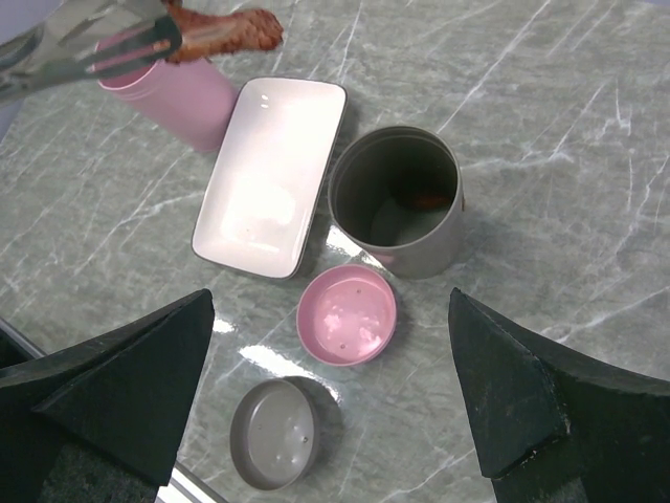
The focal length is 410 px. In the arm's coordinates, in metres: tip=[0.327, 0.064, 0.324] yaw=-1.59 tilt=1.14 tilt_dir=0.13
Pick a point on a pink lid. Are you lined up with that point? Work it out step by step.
Pink lid: at (348, 313)
Going straight down, the gripper lands at: (428, 333)
Error right in the image: about -0.088 m
Error up in the image: about 0.022 m
Image right, in the arm's axes = (cos(yaw), sin(yaw)) = (cos(-1.59), sin(-1.59)) = (-0.019, -1.000)
Image up, in the arm's axes = (-sin(yaw), cos(yaw)) = (1.000, -0.019)
Move = error right * image right + error up * image up = -0.088 * (-0.019, -1.000) + 0.022 * (1.000, -0.019) = (0.024, 0.088) m
Goal = tip + move = (0.327, 0.064) + (0.024, 0.088) = (0.351, 0.152) m
Length of the move = sqrt(0.024^2 + 0.088^2) = 0.091 m
Lined up (within 0.02 m)? 0.091 >= 0.02, so no
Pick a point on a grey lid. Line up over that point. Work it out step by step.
Grey lid: at (275, 423)
Going straight down, the gripper lands at: (428, 333)
Error right in the image: about -0.174 m
Error up in the image: about -0.099 m
Image right, in the arm's axes = (cos(yaw), sin(yaw)) = (cos(-1.59), sin(-1.59)) = (-0.019, -1.000)
Image up, in the arm's axes = (-sin(yaw), cos(yaw)) = (1.000, -0.019)
Move = error right * image right + error up * image up = -0.174 * (-0.019, -1.000) + (-0.099) * (1.000, -0.019) = (-0.096, 0.176) m
Goal = tip + move = (0.327, 0.064) + (-0.096, 0.176) = (0.231, 0.240) m
Length of the move = sqrt((-0.096)^2 + 0.176^2) = 0.200 m
Lined up to begin with (within 0.02 m)? 0.200 >= 0.02, so no
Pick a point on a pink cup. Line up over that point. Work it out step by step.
Pink cup: at (186, 99)
Going straight down, the gripper lands at: (428, 333)
Error right in the image: about -0.256 m
Error up in the image: about 0.268 m
Image right, in the arm's axes = (cos(yaw), sin(yaw)) = (cos(-1.59), sin(-1.59)) = (-0.019, -1.000)
Image up, in the arm's axes = (-sin(yaw), cos(yaw)) = (1.000, -0.019)
Move = error right * image right + error up * image up = -0.256 * (-0.019, -1.000) + 0.268 * (1.000, -0.019) = (0.273, 0.251) m
Goal = tip + move = (0.327, 0.064) + (0.273, 0.251) = (0.600, 0.315) m
Length of the move = sqrt(0.273^2 + 0.251^2) = 0.371 m
Lined up to begin with (within 0.02 m)? 0.371 >= 0.02, so no
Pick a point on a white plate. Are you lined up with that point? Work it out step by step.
White plate: at (257, 212)
Going straight down, the gripper lands at: (428, 333)
Error right in the image: about -0.205 m
Error up in the image: about 0.151 m
Image right, in the arm's axes = (cos(yaw), sin(yaw)) = (cos(-1.59), sin(-1.59)) = (-0.019, -1.000)
Image up, in the arm's axes = (-sin(yaw), cos(yaw)) = (1.000, -0.019)
Move = error right * image right + error up * image up = -0.205 * (-0.019, -1.000) + 0.151 * (1.000, -0.019) = (0.155, 0.202) m
Goal = tip + move = (0.327, 0.064) + (0.155, 0.202) = (0.482, 0.266) m
Length of the move = sqrt(0.155^2 + 0.202^2) = 0.255 m
Lined up (within 0.02 m)? 0.255 >= 0.02, so no
